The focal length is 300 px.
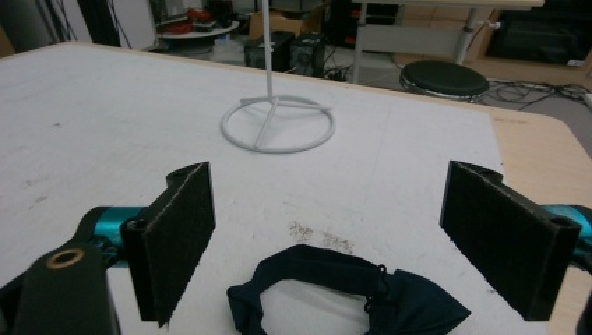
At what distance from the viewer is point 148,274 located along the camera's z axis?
0.208 feet

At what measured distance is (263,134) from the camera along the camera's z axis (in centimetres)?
32.6

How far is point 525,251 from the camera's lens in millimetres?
69

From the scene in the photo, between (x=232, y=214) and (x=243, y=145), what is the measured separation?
9.7 cm

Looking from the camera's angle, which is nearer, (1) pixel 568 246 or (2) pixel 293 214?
(1) pixel 568 246

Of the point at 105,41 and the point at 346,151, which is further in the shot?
the point at 105,41

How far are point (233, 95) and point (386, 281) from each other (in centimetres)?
33.3

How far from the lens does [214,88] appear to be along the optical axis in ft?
1.477

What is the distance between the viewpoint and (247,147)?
1.055 ft

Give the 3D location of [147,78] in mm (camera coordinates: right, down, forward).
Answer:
(-236, -140, 480)

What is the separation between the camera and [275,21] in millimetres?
2552

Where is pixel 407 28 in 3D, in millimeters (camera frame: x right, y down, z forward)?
(632, -786, 1713)

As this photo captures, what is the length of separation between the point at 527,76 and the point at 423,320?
271.2cm

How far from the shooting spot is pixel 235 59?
2.516 m

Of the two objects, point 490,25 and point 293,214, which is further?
point 490,25

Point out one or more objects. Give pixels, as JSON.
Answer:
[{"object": "bow tie", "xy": [351, 289]}]

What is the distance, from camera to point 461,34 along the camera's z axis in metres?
1.661

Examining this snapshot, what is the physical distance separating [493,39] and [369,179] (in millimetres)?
2498
